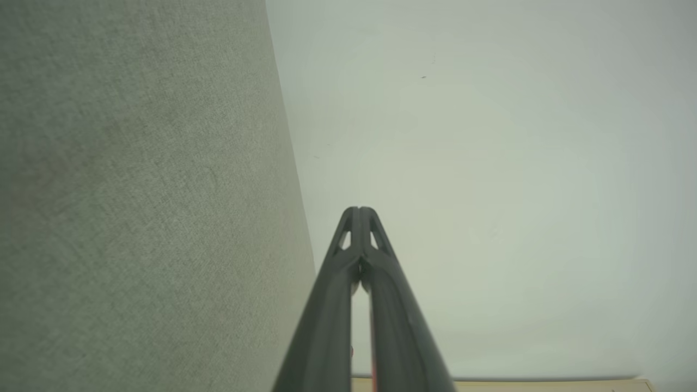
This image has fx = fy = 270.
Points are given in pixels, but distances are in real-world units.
(1) What's the distance between the spot at (417, 64) and the spot at (183, 103)?
Solution: 48.6 centimetres
(2) What's the distance between the spot at (59, 263) and the spot at (258, 312)?
Solution: 20.4 centimetres
(3) What's the distance between the spot at (364, 138) and the spot at (337, 146)?
Solution: 6.6 centimetres
(4) depth of the spot at (128, 72)
Solution: 13.5 centimetres
(5) What's the z-distance of the spot at (417, 64) from the camera?
Solution: 53.0 centimetres
(6) The spot at (364, 138) closer than the spot at (183, 103)?
Solution: No
(7) Estimate the camera's range to the spot at (337, 146).
Solution: 62.3 centimetres
(8) Tell me which of the spot at (258, 312) and the spot at (59, 263) is more distant from the lens.
Solution: The spot at (258, 312)
